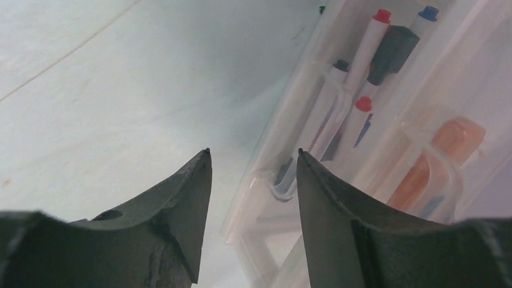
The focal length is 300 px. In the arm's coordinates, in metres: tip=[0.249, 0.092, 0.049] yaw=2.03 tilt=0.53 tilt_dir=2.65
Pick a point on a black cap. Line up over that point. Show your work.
Black cap: at (401, 40)
Where the gripper would land: (225, 115)
Gap right in the image ~ 0.087 m
Gap up in the image ~ 0.045 m
Image right, in the arm's axes = (cos(yaw), sin(yaw)) = (cos(2.03), sin(2.03)) = (-0.443, 0.896)
Image up, in the arm's axes = (-sin(yaw), cos(yaw)) = (-0.896, -0.443)
Move = gap right * image right + gap up * image up = 0.087 * (-0.443, 0.896) + 0.045 * (-0.896, -0.443) = (-0.079, 0.058) m
Target = tip + move = (0.249, 0.092) + (-0.079, 0.058) = (0.170, 0.150) m
Distance to move = sqrt((-0.079)**2 + 0.058**2) = 0.098 m
Lined up before moving (within 0.02 m)? 0.098 >= 0.02, so no
